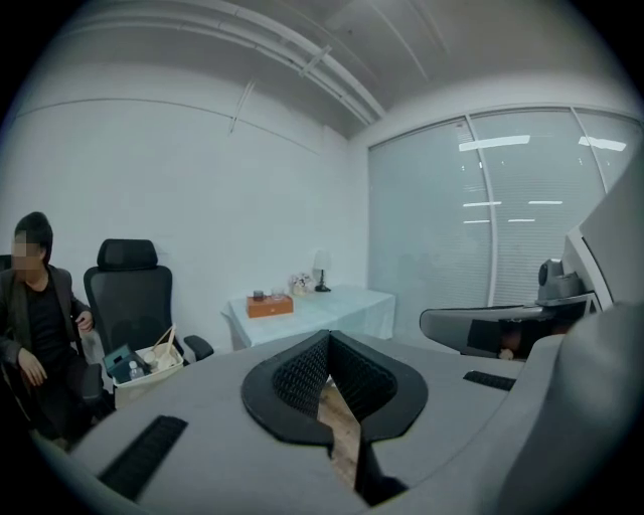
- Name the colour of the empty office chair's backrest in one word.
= Black
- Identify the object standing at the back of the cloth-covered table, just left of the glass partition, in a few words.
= A small table lamp
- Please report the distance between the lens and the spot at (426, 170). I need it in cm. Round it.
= 110
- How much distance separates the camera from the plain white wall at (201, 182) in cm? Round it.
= 77
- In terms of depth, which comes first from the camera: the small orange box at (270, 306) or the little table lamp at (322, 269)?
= small orange box
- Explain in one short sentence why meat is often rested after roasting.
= Resting lets the juices settle back through the meat so fewer run out when it is cut.
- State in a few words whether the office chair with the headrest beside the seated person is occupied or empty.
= Empty of any sitter
